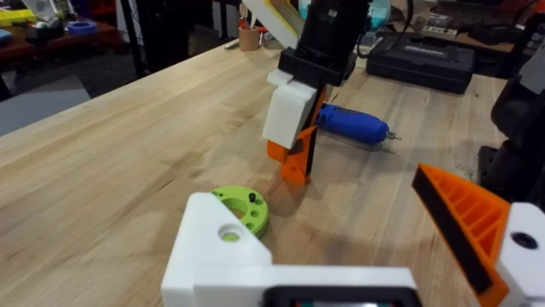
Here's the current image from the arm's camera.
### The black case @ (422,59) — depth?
Approx. 74.6 cm.

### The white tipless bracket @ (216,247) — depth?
Approx. 10.1 cm.

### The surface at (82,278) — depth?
Approx. 30.9 cm.

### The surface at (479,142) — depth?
Approx. 54.6 cm.

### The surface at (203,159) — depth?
Approx. 47.5 cm.

